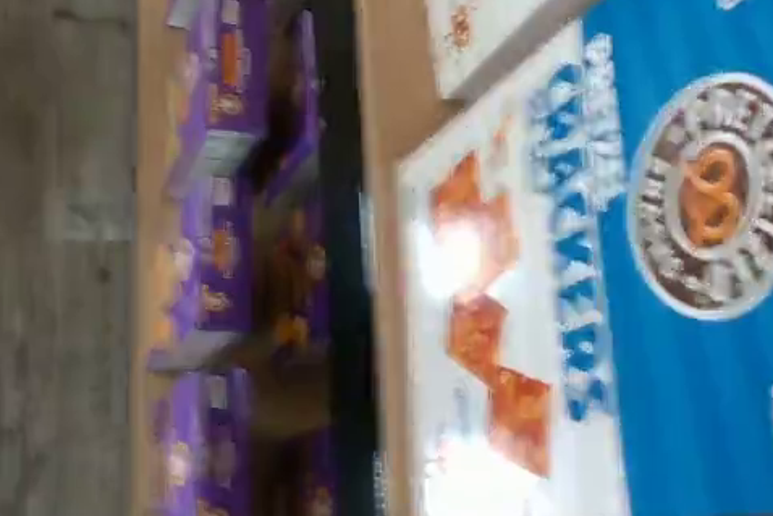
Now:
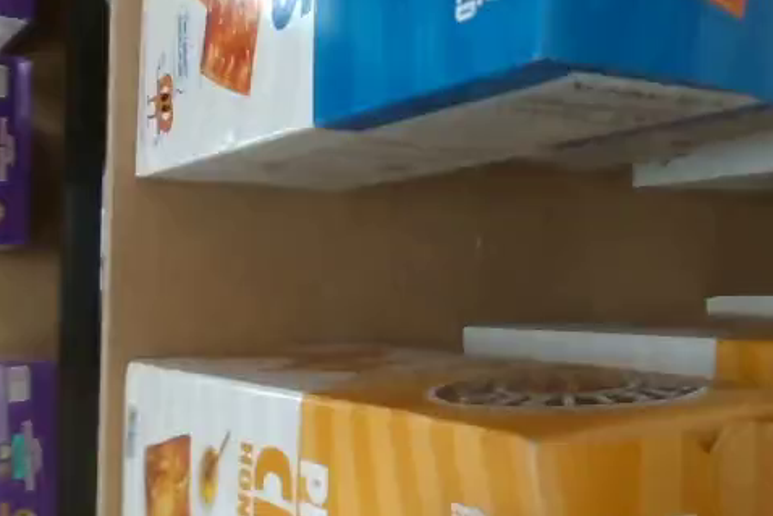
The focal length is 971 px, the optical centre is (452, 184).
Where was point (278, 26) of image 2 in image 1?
[575, 418]
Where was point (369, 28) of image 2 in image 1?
[681, 442]
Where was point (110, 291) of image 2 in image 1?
out of view
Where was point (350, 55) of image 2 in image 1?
[662, 463]
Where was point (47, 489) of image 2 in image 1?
out of view
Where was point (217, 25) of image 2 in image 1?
[503, 406]
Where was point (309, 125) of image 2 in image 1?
out of view
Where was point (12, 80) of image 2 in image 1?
[230, 388]
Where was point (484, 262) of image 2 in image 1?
out of view
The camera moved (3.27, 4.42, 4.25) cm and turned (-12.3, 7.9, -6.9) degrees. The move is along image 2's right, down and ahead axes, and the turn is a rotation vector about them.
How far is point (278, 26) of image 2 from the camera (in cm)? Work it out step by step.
Match in image 1: (575, 418)
Lens distortion: small
Corrected for the turn = (575, 418) rotated by (12.3, -7.9, 6.9) degrees = (423, 209)
Disparity in y = 209 − 26 = 183 px
Pixels from centre = 209 − 184 = 25 px
Depth = (focal length × move down − pixels from centre × move ahead) / disparity = (971 × 4.42 − 25 × 4.25) / 183 = (4291.82 − 106.25) / 183 = 4185.57 / 183 = 22.9 cm
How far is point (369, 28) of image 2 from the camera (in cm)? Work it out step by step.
Match in image 1: (681, 442)
Lens distortion: small
Corrected for the turn = (681, 442) rotated by (12.3, -7.9, 6.9) degrees = (519, 241)
Disparity in y = 241 − 28 = 213 px
Pixels from centre = 241 − 184 = 57 px
Depth = (focal length × move down − pixels from centre × move ahead) / disparity = (971 × 4.42 − 57 × 4.25) / 213 = (4291.82 − 242.25) / 213 = 4049.57 / 213 = 19.0 cm
